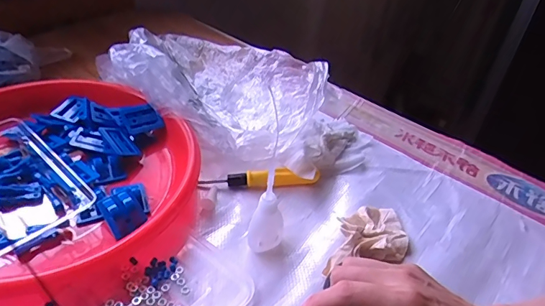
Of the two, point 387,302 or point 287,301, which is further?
point 287,301

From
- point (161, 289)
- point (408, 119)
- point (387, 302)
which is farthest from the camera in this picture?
point (408, 119)

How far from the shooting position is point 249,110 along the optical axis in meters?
0.532

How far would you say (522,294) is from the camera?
406 mm

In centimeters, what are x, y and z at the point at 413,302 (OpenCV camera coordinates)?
(9.9, 10.5, 30.6)

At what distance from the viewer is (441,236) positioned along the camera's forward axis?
0.449 metres

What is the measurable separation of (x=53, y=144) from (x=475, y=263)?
0.461 m

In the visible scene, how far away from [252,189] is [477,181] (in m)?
0.277

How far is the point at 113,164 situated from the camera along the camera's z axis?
47.3cm

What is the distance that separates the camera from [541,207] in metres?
0.504

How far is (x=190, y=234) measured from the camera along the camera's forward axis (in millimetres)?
417

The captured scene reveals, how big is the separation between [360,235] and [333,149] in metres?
0.141

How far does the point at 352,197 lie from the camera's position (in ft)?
1.561

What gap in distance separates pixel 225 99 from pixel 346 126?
0.163 m

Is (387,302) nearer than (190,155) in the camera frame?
Yes

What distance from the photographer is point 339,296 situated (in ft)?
1.026

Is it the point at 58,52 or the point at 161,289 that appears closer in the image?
the point at 161,289

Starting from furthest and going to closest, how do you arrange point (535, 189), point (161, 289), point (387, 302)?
point (535, 189) > point (161, 289) > point (387, 302)

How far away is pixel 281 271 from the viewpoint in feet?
1.315

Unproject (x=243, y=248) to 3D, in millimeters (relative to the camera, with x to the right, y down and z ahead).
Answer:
(-28, 90, 413)

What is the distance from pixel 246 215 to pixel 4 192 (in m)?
0.238

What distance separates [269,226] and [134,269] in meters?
0.123

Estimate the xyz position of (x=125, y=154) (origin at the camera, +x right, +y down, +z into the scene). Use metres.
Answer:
(-0.162, 0.001, 0.479)
